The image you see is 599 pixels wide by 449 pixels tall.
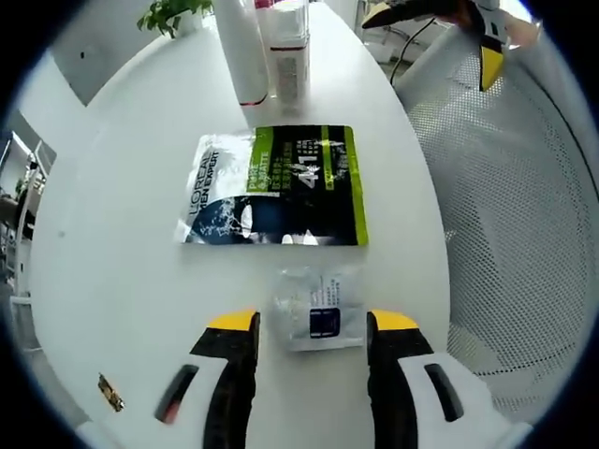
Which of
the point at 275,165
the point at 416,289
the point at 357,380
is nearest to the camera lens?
the point at 357,380

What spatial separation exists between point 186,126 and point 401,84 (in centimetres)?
30.2

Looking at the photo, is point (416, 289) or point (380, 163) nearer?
point (416, 289)

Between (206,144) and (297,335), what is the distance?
20.0 cm

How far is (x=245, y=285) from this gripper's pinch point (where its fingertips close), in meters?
0.043

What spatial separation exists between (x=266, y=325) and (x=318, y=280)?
0.052 meters

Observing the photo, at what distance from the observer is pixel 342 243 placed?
0.483ft

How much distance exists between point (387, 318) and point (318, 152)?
0.144 m

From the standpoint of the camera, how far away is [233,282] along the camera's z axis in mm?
139

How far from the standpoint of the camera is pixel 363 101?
0.202 meters

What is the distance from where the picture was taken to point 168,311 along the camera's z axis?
5.09 inches

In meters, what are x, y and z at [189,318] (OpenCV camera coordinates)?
(-0.093, 0.077, 0.129)

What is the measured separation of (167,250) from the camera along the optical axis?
0.146 m

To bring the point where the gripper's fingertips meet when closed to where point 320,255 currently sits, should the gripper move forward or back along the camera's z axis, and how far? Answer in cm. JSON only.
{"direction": "forward", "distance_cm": 2.1}

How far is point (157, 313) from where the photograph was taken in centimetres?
12.8

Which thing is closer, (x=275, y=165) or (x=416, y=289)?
(x=416, y=289)

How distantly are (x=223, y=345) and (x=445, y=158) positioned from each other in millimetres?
275

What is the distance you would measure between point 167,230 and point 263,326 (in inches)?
4.77

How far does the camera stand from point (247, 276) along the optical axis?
0.462 ft

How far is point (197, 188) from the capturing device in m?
0.163

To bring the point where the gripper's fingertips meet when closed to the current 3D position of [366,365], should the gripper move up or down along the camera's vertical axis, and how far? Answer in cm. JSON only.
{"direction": "down", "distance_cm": 5.7}

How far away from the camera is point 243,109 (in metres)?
0.164

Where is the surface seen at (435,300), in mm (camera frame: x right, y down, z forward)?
(112, 65, 132)

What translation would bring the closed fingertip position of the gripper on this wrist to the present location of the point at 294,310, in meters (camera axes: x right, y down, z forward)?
(-0.004, 0.011, 0.009)

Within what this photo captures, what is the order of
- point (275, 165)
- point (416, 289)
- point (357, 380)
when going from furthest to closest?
point (275, 165) → point (416, 289) → point (357, 380)

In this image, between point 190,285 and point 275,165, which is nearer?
point 190,285

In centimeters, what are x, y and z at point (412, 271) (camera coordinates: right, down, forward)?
(8.8, 3.8, 14.1)
